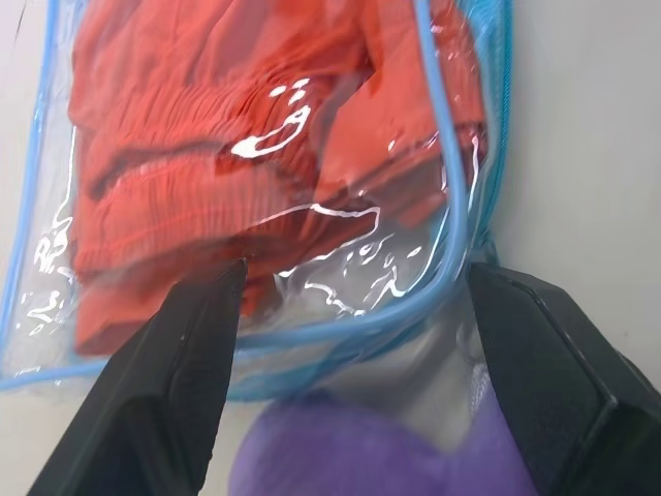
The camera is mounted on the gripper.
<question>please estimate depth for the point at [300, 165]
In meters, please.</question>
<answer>Around 0.111 meters.</answer>
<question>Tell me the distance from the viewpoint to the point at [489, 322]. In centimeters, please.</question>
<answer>I'd say 8.7 centimeters.</answer>
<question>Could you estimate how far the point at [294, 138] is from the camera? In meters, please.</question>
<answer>0.111 meters.</answer>
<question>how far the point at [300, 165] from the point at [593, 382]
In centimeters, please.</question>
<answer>8.2 centimeters</answer>
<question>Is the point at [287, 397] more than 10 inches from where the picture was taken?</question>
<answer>no</answer>
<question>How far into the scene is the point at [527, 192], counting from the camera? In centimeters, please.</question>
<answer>The point at [527, 192] sits about 11.5 centimeters away.</answer>
